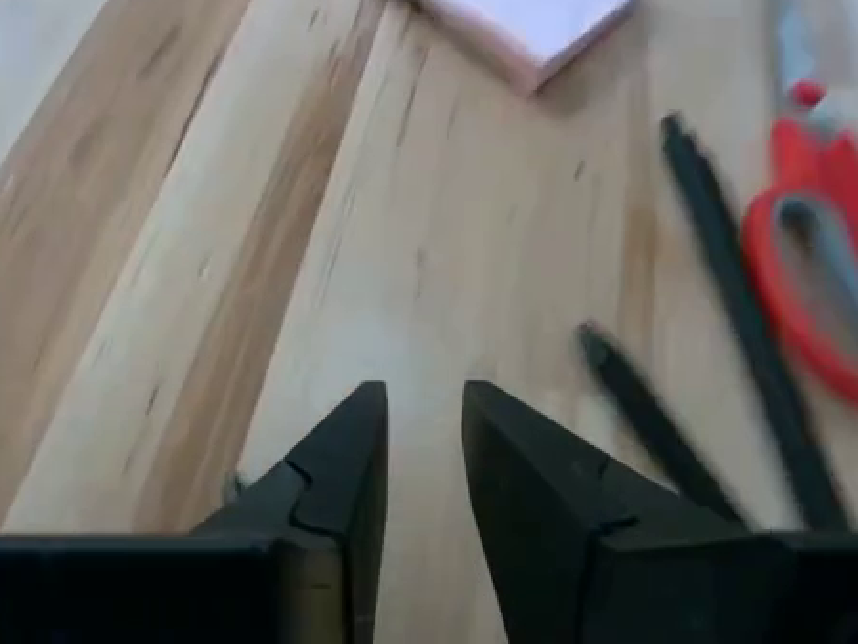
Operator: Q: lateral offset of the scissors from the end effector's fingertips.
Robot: 0.126 metres right
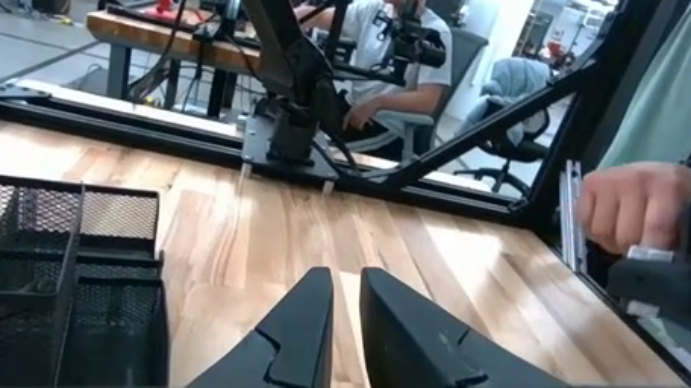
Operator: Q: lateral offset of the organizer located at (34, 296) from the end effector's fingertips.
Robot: 0.127 metres left
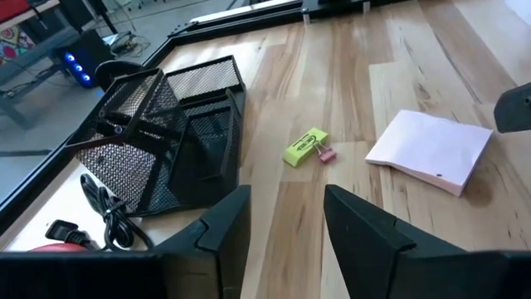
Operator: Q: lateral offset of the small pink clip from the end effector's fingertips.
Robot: 0.047 metres right
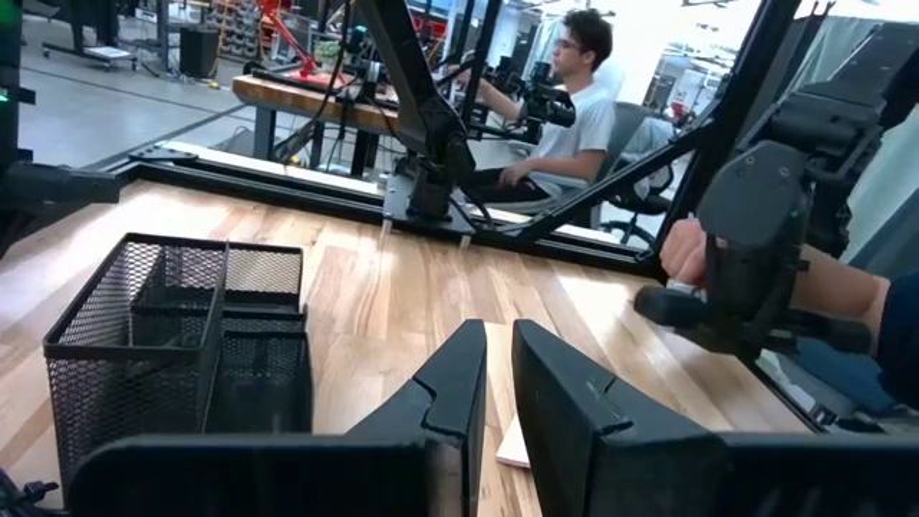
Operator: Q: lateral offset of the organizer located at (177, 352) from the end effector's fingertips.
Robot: 0.133 metres left
